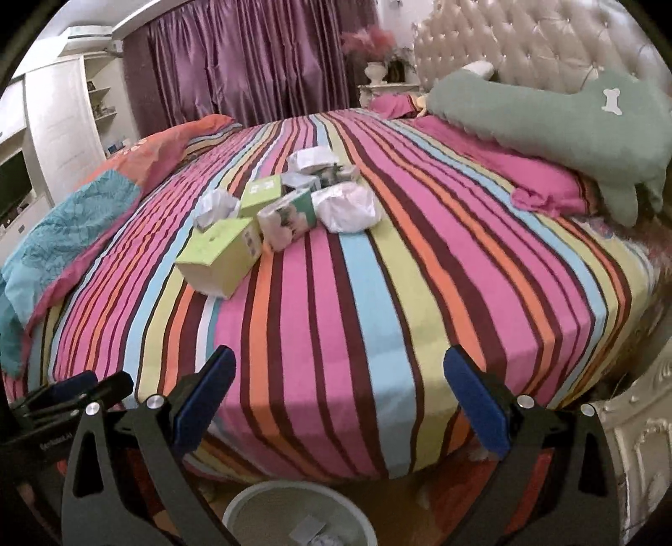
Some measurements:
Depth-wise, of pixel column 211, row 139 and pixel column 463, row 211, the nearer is pixel column 463, row 211.
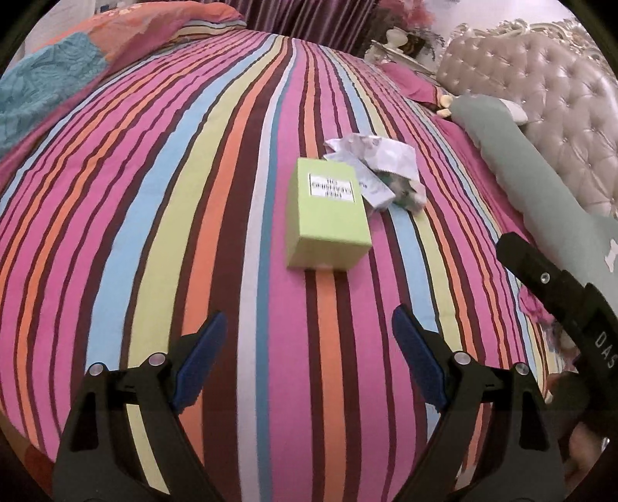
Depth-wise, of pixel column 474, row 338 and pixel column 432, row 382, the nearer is pixel column 432, row 382.
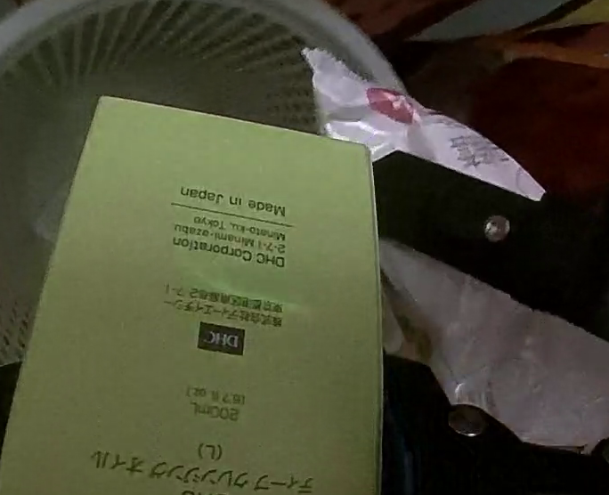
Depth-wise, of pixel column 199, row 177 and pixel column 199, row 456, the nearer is pixel column 199, row 456.
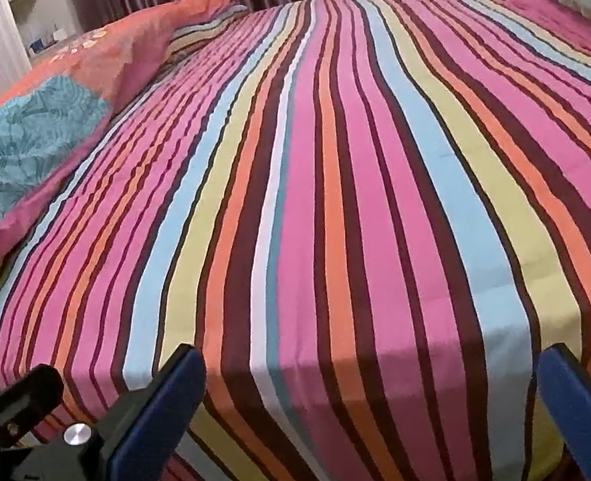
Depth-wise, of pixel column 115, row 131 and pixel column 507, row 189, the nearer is pixel column 507, row 189.
